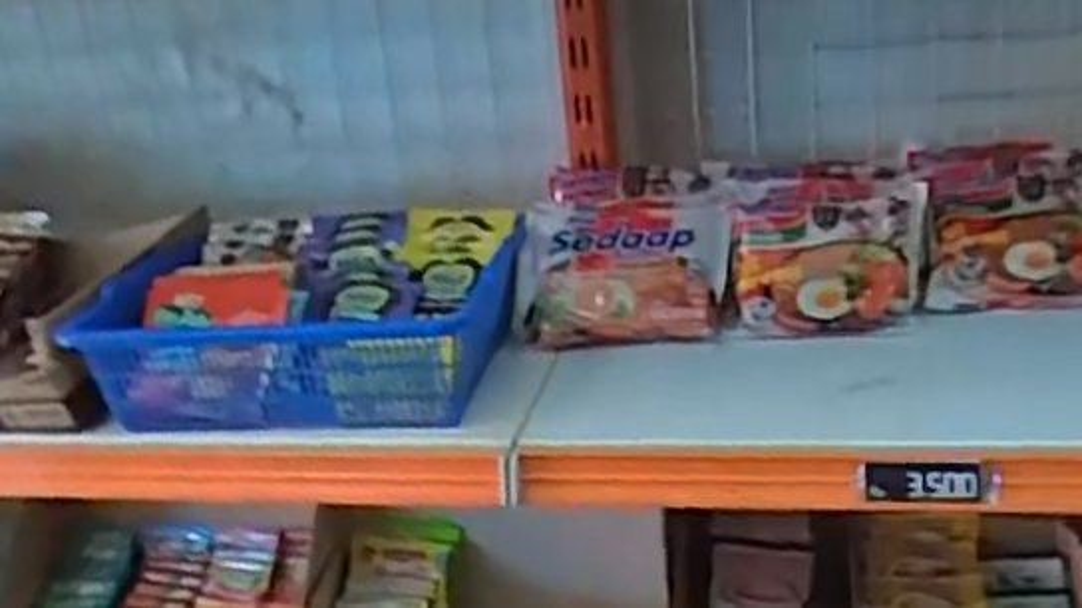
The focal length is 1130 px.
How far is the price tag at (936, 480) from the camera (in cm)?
67.5
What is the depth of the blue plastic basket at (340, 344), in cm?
87.2
